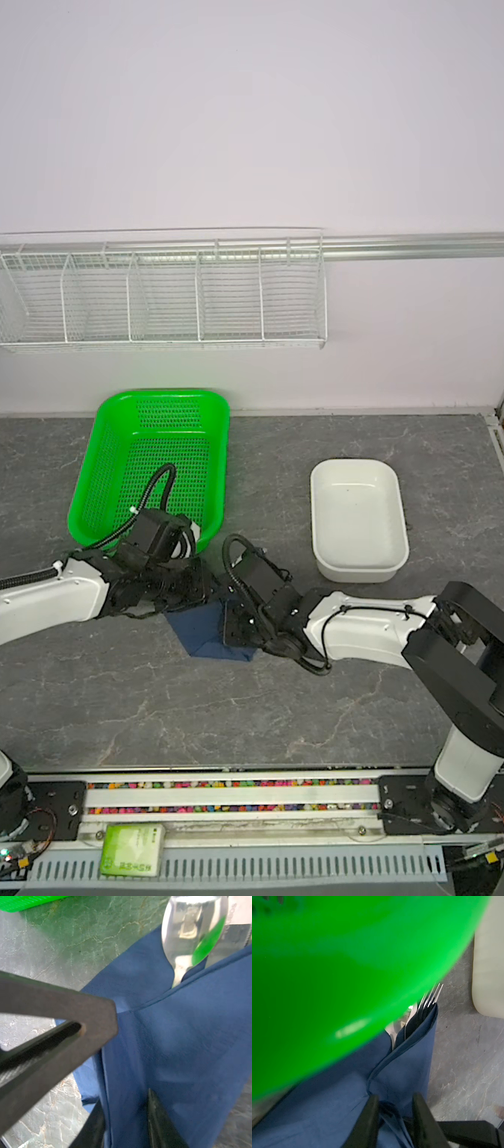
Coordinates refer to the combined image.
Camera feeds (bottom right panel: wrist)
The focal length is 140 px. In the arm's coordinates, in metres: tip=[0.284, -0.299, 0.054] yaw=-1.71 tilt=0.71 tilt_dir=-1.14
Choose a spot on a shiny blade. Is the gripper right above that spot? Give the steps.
Shiny blade: pixel (398, 1026)
Where the gripper would land: (365, 1077)
Offset right in the image ≈ 0.037 m
Offset up in the image ≈ 0.039 m
Image right, in the arm's axes = (cos(yaw), sin(yaw)) = (cos(-1.71), sin(-1.71)) = (-0.139, -0.990)
Image up, in the arm's axes = (-sin(yaw), cos(yaw)) = (0.990, -0.139)
Move = offset right * image right + offset up * image up = 0.037 * (-0.139, -0.990) + 0.039 * (0.990, -0.139) = (0.033, -0.042) m
Goal = tip + move = (0.284, -0.299) + (0.033, -0.042) = (0.317, -0.341) m
Length of the move = sqrt(0.033^2 + (-0.042)^2) = 0.053 m
Lined up (within 0.02 m)? 0.053 >= 0.02, so no
